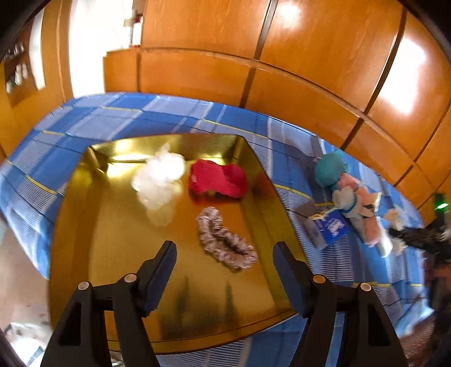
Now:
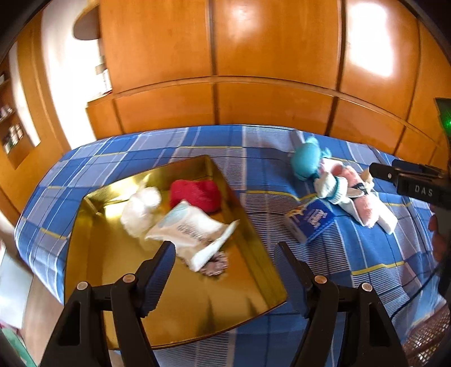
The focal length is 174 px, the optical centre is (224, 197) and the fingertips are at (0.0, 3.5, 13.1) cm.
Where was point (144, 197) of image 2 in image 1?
[166, 163]
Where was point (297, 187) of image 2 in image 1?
[314, 193]
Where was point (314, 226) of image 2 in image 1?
[332, 234]
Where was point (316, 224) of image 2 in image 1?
[334, 233]
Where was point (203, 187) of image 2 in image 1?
[229, 167]
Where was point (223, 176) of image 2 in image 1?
[259, 162]
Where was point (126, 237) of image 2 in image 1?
[133, 206]
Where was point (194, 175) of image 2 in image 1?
[221, 153]
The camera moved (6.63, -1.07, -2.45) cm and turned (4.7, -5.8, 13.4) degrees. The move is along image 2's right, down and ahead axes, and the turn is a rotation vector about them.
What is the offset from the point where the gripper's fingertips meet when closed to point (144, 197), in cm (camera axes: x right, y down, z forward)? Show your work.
Match in image 1: (166, 163)
Lens distortion: too large to triangulate
Depth ≈ 25.9 cm
Right of the camera ≈ -12.8 cm
Down from the camera ≈ 0.0 cm
Offset = (right, down, depth) − fingertips = (-12.8, 0.0, 25.9) − (0.0, 3.5, 13.1) = (-12.8, -3.5, 12.8) cm
If I closed now, would that point be between the fingertips? no
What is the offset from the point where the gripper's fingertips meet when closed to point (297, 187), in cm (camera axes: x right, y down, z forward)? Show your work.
Match in image 1: (314, 193)
Lens distortion: too large to triangulate
Depth ≈ 31.8 cm
Right of the camera ≈ 14.3 cm
Down from the camera ≈ -1.9 cm
Offset = (right, down, depth) − fingertips = (14.3, -1.9, 31.8) − (0.0, 3.5, 13.1) = (14.3, -5.4, 18.7) cm
If I closed now, would that point be between the fingertips? no
